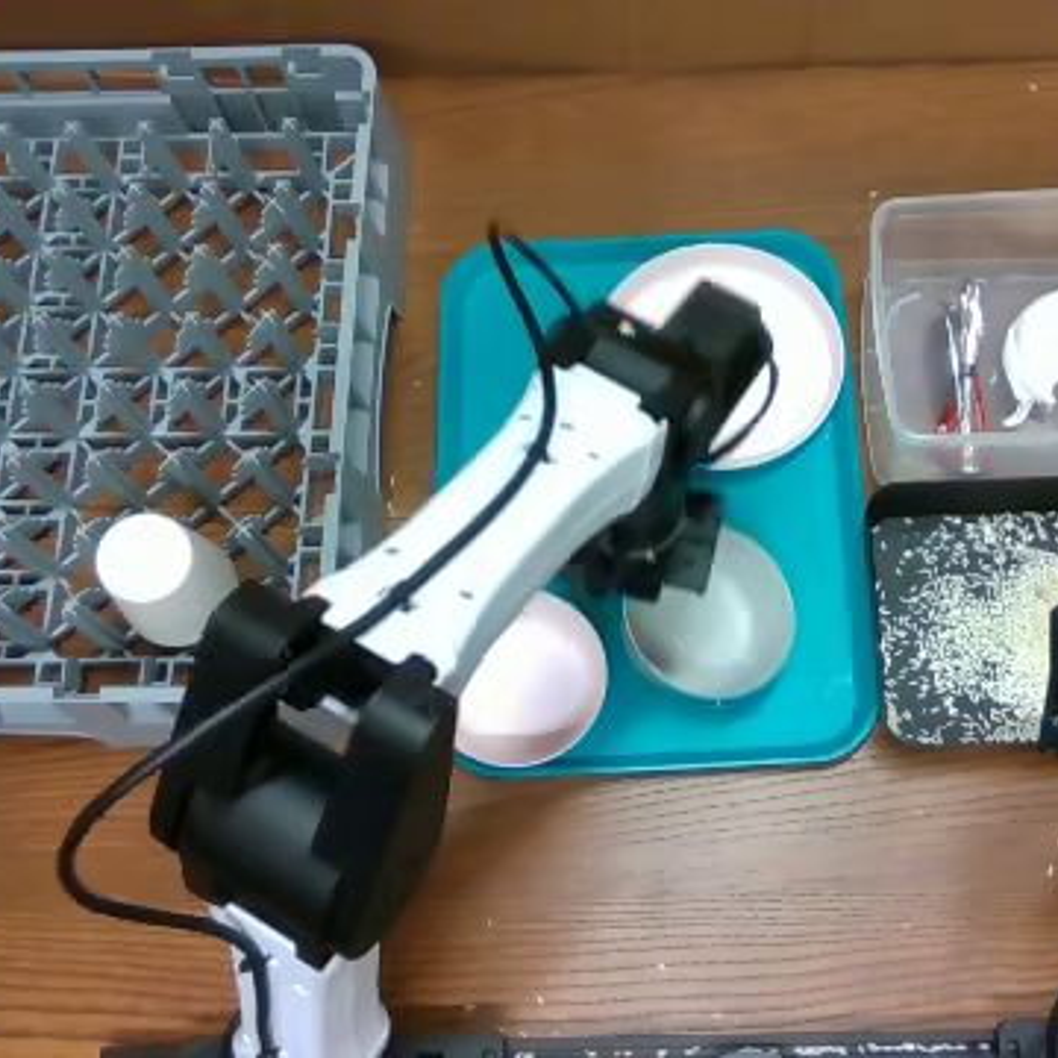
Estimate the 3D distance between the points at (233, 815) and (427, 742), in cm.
9.1
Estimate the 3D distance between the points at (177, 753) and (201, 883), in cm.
6.0
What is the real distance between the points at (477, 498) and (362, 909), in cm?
16.0
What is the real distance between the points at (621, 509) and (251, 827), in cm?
20.6
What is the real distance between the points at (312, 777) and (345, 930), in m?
0.06
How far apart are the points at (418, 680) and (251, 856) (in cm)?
9.5
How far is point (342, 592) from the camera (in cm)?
48.2
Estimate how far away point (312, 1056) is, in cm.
61.2
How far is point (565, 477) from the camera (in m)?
0.55
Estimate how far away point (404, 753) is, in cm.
45.0
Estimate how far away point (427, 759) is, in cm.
45.0
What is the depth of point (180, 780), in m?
0.48
